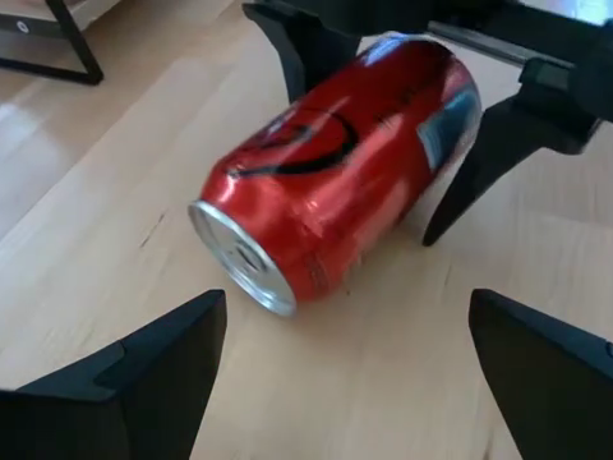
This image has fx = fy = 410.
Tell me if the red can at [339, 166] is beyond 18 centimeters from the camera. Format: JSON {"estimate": false}
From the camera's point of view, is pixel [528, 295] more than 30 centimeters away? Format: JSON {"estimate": false}
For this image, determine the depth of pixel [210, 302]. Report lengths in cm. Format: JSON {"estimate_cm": 9.5}
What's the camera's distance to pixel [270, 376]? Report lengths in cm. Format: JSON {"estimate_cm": 15.8}
